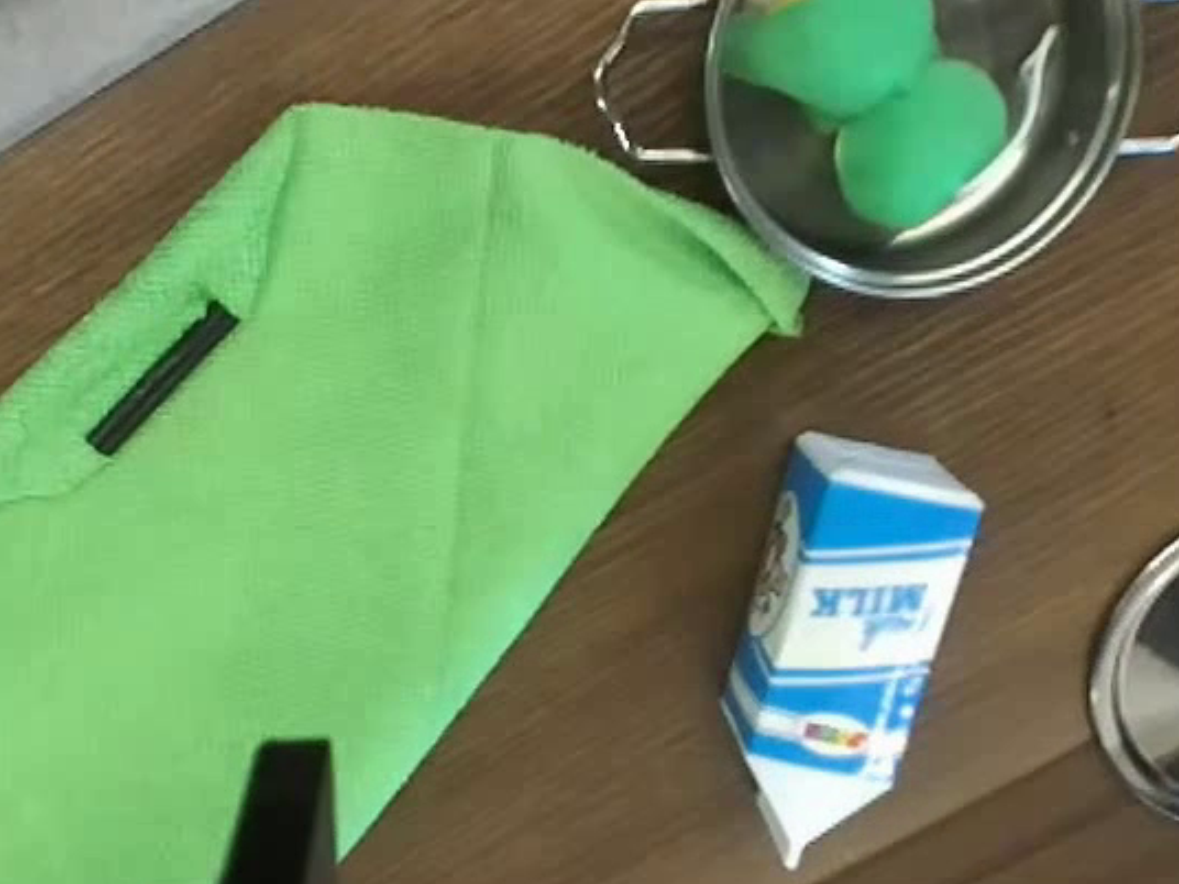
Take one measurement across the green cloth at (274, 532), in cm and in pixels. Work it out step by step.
Physical size: about 13.6 cm
Edge pixels: (56, 345), (465, 696)
Apparent size = sqrt((465 - 56)^2 + (696 - 345)^2) = 539 px
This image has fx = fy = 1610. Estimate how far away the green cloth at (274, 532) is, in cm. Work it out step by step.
Distance = focal length * physical size / apparent size = 1610 * 13.6 / 539 = 40.6 cm
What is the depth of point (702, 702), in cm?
44.4
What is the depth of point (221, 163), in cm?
38.8
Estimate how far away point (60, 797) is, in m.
0.438
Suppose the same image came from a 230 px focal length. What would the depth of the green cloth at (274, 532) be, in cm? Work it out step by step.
Distance = focal length * physical size / apparent size = 230 * 13.6 / 539 = 5.8 cm
